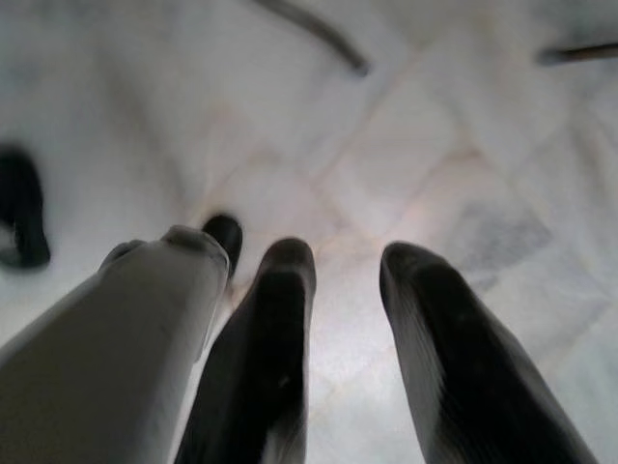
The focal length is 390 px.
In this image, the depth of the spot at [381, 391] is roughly 70.3 cm.
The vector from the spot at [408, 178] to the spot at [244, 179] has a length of 28.4 cm.
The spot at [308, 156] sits 65.7 cm from the camera.
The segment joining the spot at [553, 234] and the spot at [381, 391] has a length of 44.4 cm.
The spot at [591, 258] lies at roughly 76.7 cm from the camera.
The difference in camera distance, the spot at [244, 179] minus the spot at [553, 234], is -10.4 cm.
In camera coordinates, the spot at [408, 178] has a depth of 68.6 cm.
